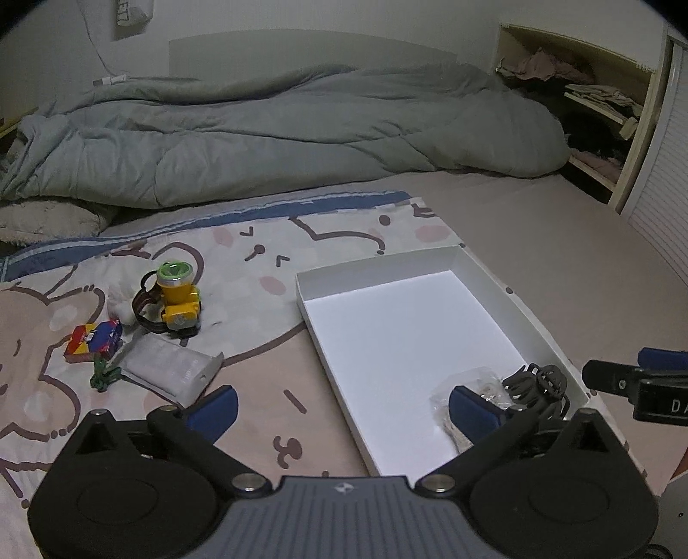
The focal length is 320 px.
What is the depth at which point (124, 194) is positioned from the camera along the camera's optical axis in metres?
0.533

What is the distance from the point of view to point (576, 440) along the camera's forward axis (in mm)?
69

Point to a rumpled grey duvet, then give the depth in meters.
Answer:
(280,129), 0.660 meters

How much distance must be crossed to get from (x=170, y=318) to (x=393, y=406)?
0.295m

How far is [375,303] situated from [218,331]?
0.221 m

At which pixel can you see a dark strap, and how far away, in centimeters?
[141,320], 37.1 centimeters

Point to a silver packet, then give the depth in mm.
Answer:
(172,370), 332 mm

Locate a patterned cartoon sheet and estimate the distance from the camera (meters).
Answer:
[258,241], 0.513 meters

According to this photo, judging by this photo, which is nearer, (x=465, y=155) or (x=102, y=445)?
(x=102, y=445)

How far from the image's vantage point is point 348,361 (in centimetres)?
38.4

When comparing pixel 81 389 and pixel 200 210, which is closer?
pixel 81 389

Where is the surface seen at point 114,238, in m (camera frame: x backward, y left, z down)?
(-0.521, 0.468, -0.154)

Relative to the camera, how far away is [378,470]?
25.1 centimetres

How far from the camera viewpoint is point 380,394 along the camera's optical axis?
355 millimetres

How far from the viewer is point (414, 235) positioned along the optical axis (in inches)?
22.94

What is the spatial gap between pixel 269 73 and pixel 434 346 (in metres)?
0.960

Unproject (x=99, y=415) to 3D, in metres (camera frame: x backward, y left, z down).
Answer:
(-0.076, 0.077, 0.032)

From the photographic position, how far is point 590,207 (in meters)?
0.851

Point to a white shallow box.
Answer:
(301,288)

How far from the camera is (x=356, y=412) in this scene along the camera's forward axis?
338mm

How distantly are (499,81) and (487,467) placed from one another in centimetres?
159.4

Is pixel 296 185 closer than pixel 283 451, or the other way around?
pixel 283 451
